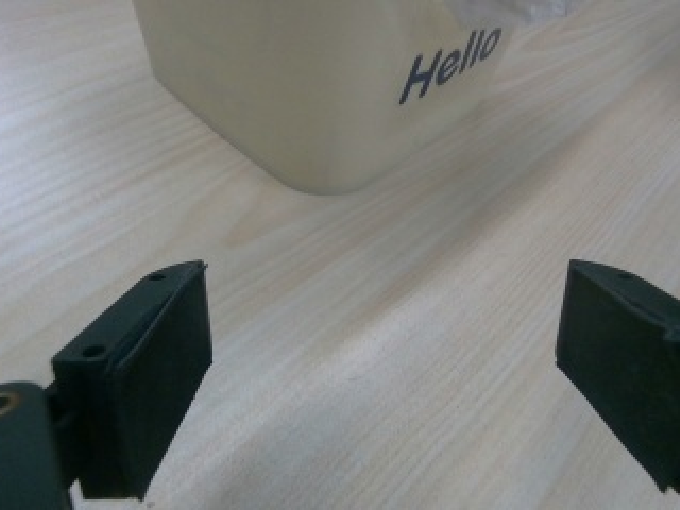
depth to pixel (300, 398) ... 6 inches
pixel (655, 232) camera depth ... 8 inches
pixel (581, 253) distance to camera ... 8 inches
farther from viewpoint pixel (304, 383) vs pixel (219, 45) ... Pixel (219, 45)
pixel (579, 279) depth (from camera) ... 4 inches
